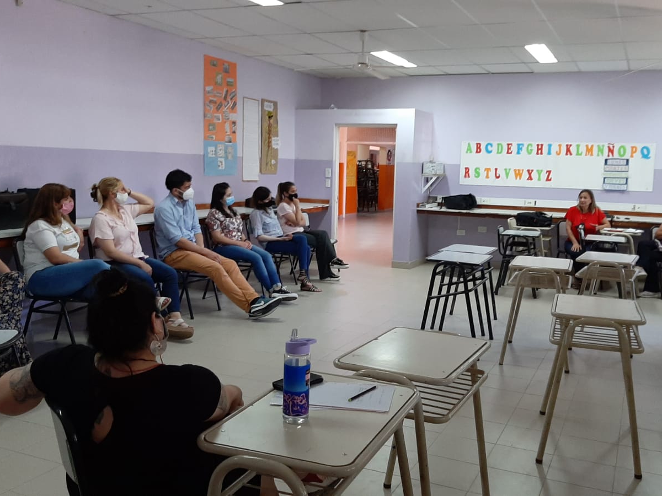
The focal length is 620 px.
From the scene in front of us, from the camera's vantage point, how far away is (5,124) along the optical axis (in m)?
5.13

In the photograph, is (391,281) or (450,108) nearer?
(391,281)

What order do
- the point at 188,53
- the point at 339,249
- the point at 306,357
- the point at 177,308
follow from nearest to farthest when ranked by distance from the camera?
1. the point at 306,357
2. the point at 177,308
3. the point at 188,53
4. the point at 339,249

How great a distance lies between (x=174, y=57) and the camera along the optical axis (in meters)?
6.81

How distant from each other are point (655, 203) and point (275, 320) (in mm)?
5494

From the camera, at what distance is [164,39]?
667 centimetres

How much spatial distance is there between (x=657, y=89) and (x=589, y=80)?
85 cm

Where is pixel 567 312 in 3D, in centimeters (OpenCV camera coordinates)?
(114, 31, 294)

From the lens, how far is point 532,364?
14.4 ft

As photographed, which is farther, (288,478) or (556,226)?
(556,226)

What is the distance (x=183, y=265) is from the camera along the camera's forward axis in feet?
18.3

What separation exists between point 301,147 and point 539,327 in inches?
196

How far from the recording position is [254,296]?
5538mm

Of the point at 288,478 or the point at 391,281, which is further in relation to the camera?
the point at 391,281

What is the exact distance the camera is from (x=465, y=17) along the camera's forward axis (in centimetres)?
549

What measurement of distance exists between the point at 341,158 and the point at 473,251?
10167 mm

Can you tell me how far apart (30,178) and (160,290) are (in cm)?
141

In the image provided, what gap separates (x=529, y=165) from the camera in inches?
339

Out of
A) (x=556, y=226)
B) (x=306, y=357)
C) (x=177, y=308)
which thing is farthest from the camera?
(x=556, y=226)

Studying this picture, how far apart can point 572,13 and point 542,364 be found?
300 centimetres

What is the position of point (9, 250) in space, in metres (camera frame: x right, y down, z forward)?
(-2.54, 0.02, 5.07)

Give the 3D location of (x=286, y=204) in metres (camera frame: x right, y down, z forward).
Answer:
(-0.51, -0.50, 7.27)

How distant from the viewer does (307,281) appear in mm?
6850
